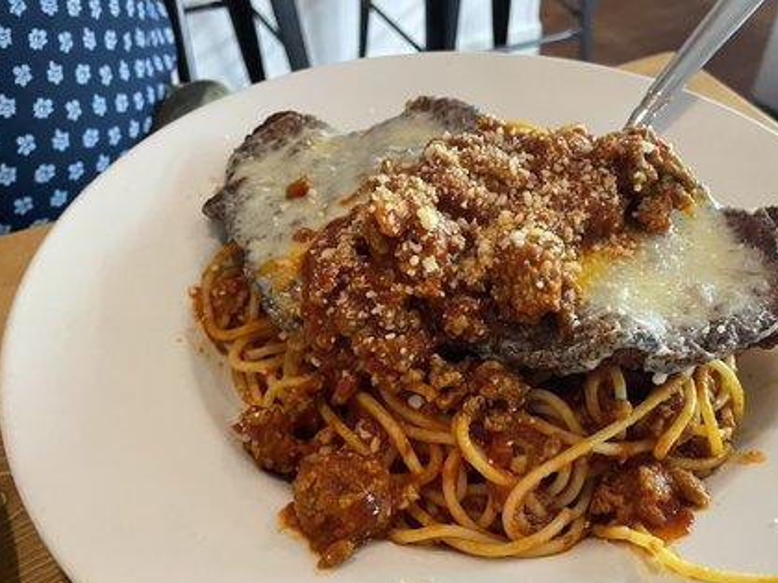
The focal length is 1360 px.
Prompt: Which is at less depth: pixel x=119, y=26 or pixel x=315, y=554?
Response: pixel x=315, y=554

Prompt: Depth to the spaghetti, please.
Response: around 45.3 centimetres

Prompt: Say the depth of the ground meat located at x=476, y=241.
Response: around 43.4 centimetres

